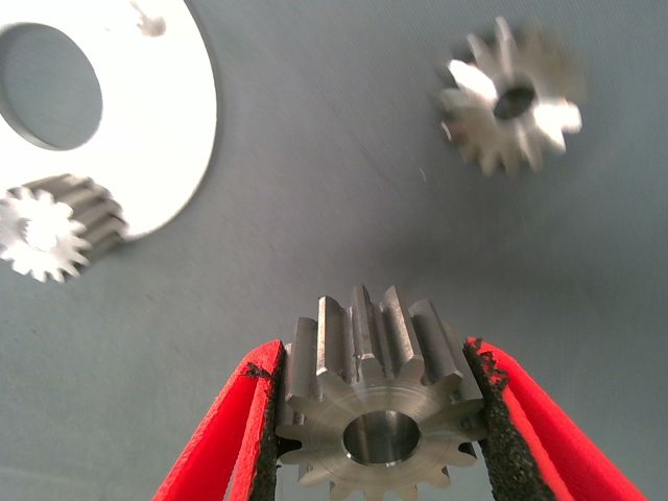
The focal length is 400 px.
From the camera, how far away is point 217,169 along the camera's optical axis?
184 millimetres

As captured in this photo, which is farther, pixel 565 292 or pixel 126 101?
pixel 565 292

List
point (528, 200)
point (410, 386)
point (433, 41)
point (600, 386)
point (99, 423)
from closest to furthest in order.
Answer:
point (410, 386)
point (433, 41)
point (528, 200)
point (600, 386)
point (99, 423)

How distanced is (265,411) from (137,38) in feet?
0.50

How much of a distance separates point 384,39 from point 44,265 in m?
0.17

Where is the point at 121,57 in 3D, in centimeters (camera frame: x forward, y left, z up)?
(15.8, 8.7, 7.5)

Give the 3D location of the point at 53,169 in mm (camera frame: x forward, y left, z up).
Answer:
(179, 129, 34)

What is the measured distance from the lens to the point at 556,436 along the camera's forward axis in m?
0.07

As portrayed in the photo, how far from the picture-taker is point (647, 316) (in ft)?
0.68

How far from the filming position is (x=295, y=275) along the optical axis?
206 mm

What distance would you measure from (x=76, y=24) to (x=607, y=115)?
218mm

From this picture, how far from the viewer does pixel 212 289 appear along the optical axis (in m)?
0.21

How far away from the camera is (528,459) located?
6.4 centimetres

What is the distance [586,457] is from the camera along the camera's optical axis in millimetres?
62

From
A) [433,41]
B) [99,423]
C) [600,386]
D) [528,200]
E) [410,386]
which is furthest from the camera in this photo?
[99,423]

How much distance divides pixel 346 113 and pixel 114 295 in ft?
0.51

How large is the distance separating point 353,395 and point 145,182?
5.96 inches

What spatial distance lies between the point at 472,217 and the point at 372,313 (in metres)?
0.12

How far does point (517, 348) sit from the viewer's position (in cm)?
22.2

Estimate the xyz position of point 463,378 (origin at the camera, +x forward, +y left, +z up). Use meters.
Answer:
(0.079, -0.025, -0.026)

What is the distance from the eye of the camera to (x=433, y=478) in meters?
0.09

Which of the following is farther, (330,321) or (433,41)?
(433,41)
